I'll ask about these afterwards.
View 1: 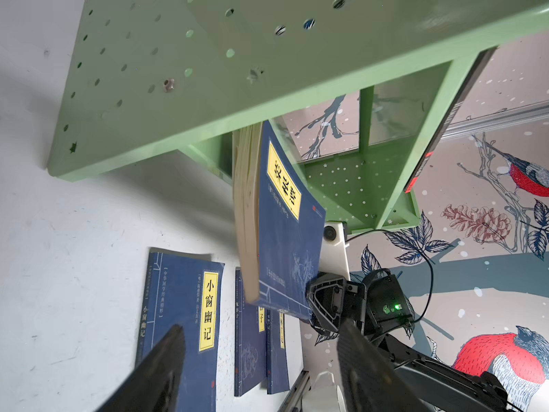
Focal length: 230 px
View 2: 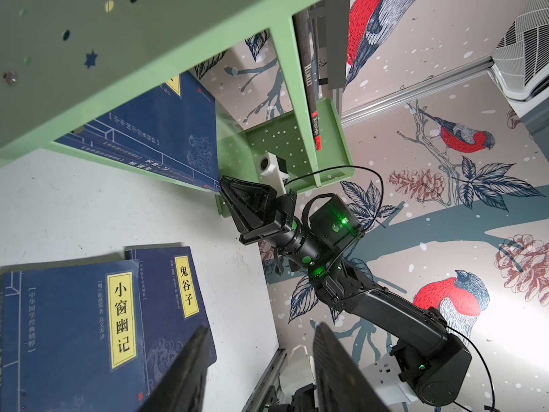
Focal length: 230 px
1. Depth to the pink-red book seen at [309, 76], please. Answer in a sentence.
The depth is 5.8 in.
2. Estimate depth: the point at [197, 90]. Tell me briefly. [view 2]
About 11.2 in from the camera.
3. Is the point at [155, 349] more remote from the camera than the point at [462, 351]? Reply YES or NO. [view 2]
NO
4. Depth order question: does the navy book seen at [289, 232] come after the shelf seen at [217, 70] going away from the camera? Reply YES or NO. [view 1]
YES
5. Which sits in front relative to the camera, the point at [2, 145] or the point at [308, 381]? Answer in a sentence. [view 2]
The point at [2, 145] is closer.
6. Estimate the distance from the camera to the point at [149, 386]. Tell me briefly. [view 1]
2.5 in from the camera.
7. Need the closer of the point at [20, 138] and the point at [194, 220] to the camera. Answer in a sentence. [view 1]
The point at [20, 138] sits closer.
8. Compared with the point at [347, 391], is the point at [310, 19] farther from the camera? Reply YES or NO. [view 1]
YES
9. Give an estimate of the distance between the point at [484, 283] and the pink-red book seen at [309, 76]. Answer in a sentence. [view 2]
It's about 35.3 in.
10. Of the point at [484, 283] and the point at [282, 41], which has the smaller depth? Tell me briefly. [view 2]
The point at [282, 41].
